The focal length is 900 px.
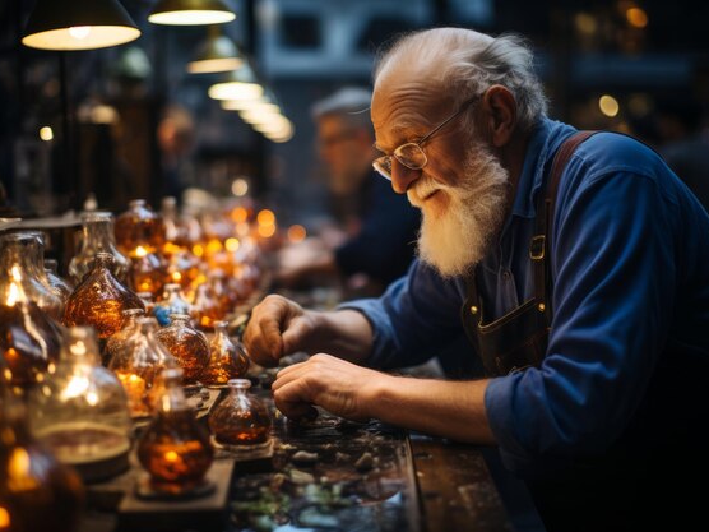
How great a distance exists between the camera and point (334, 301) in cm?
533

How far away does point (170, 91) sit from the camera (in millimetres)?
13734

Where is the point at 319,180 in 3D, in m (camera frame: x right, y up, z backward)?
(-0.87, 2.12, -22.29)

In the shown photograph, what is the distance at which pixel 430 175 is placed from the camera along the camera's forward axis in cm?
279

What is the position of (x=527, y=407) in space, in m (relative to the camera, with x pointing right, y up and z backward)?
(0.41, -0.33, -2.12)

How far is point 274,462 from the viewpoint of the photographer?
214 cm

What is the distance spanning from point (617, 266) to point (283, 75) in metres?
21.4

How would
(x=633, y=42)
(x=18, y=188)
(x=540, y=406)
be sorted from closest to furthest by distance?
(x=540, y=406) → (x=18, y=188) → (x=633, y=42)

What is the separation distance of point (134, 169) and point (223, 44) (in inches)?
58.4

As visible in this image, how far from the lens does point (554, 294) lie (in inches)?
94.8

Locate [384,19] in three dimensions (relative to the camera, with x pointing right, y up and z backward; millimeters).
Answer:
(772, 6342, -23159)

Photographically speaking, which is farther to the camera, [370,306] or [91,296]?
[370,306]

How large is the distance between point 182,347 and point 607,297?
1134 mm

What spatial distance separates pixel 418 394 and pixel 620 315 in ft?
1.75

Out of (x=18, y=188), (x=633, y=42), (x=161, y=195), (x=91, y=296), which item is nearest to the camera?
(x=91, y=296)

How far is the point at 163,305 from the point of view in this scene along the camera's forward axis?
2848mm

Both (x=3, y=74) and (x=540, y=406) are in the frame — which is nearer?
(x=540, y=406)

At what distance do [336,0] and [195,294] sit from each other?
20.9 m

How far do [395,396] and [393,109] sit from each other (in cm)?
93

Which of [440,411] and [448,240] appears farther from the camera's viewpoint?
[448,240]

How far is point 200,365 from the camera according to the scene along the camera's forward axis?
2.51 m

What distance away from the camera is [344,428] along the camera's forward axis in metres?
2.41

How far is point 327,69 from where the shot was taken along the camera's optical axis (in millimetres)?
22795
